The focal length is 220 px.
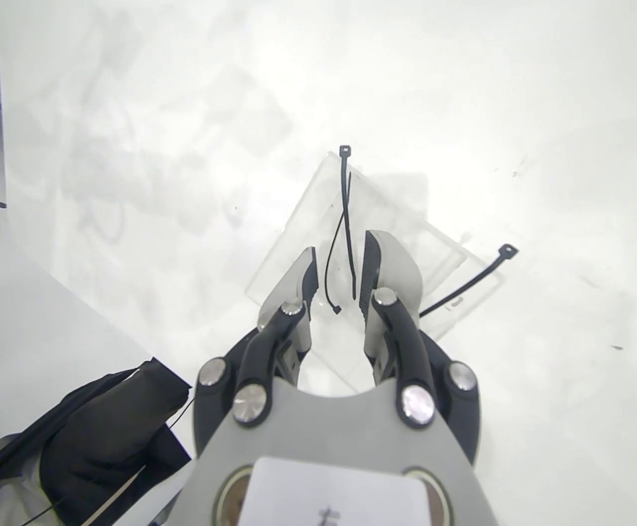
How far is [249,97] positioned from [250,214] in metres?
0.078

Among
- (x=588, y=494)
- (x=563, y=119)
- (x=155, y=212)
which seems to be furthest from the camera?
(x=155, y=212)

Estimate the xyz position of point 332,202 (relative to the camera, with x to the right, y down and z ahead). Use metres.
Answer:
(-0.003, -0.028, 0.144)

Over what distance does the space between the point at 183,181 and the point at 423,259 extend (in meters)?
0.188

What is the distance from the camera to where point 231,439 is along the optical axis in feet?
0.173

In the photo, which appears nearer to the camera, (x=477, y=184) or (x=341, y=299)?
(x=477, y=184)

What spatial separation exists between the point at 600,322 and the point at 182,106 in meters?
0.293

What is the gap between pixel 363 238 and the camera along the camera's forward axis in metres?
0.142

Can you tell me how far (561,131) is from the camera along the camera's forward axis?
0.353ft

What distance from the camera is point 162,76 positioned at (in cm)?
16.5

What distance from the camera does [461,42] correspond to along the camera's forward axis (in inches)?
4.45

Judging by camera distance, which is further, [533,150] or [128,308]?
[128,308]

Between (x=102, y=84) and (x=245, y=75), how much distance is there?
0.140m

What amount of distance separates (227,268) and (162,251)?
6.8 centimetres

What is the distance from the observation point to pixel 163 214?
0.186 metres

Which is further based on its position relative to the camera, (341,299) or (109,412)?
(109,412)

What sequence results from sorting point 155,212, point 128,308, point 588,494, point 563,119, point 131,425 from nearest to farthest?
1. point 563,119
2. point 588,494
3. point 155,212
4. point 128,308
5. point 131,425

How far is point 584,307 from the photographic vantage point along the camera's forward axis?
0.380 ft

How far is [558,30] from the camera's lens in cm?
10.2

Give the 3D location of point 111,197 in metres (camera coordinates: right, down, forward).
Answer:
(-0.205, -0.044, 0.201)

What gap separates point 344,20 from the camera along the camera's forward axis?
126 millimetres

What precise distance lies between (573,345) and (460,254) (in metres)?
0.075

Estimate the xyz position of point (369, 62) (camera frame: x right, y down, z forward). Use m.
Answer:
(0.018, -0.104, 0.126)
